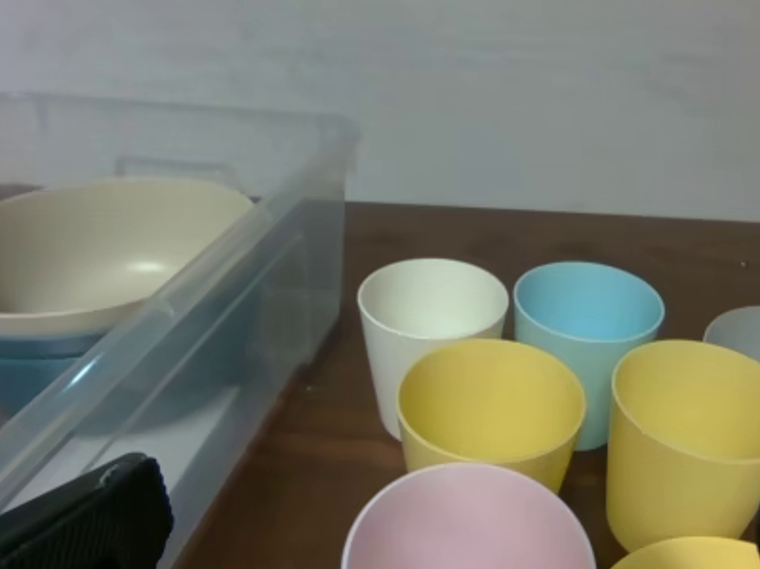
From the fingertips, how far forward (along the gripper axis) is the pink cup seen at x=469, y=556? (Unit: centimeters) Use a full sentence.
Moving straight along its axis, the tool tip reaches the level of the pink cup seen at x=469, y=556 after 10 cm.
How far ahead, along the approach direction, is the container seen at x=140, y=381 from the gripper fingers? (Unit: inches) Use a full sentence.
In the pointing direction, the distance still to close between the jaws and the container seen at x=140, y=381 is 3 in.
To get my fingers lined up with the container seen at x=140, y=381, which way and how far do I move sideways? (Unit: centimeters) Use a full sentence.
The lateral move that lines the hand up with the container seen at x=140, y=381 is 10 cm to the left.
